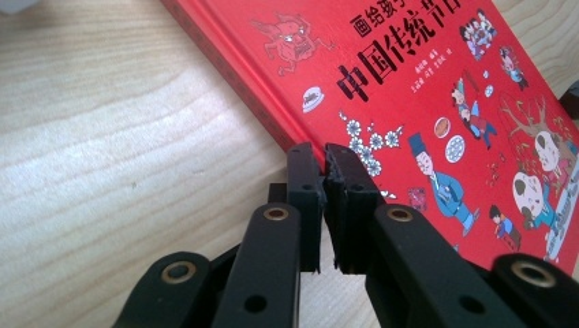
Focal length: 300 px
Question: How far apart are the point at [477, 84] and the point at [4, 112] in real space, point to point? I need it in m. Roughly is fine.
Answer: About 0.21 metres apart.

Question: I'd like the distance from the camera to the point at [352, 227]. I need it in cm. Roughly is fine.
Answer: About 8 centimetres from the camera.

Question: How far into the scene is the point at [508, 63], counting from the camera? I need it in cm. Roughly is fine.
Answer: Maybe 19 centimetres.

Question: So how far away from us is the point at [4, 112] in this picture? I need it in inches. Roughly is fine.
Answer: The depth is 3 inches.

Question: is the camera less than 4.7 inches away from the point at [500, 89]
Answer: no

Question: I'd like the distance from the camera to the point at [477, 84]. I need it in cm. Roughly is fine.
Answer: 17 centimetres from the camera.

